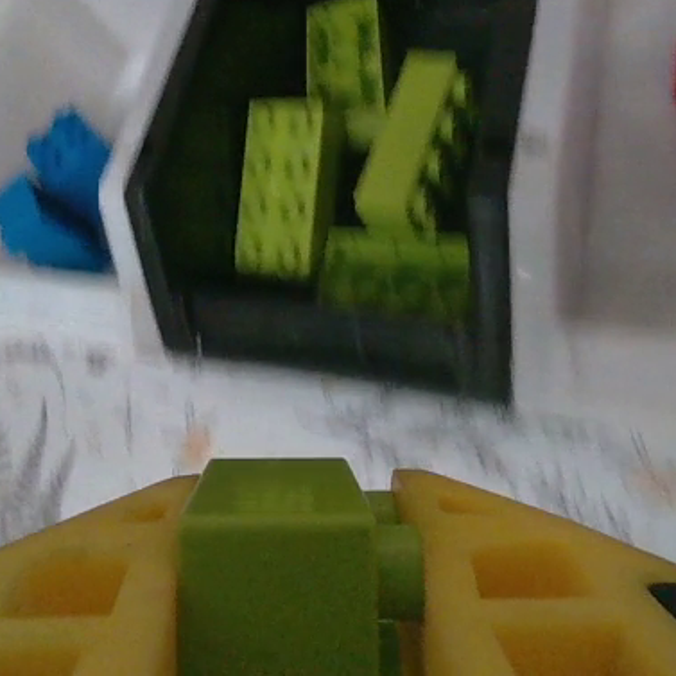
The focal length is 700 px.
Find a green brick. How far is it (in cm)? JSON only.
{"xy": [294, 137], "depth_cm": 25.5}
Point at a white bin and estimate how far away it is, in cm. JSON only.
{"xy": [92, 2], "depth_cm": 34.7}
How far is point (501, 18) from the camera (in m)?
0.195
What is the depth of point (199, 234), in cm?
24.6
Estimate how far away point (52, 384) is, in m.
0.306
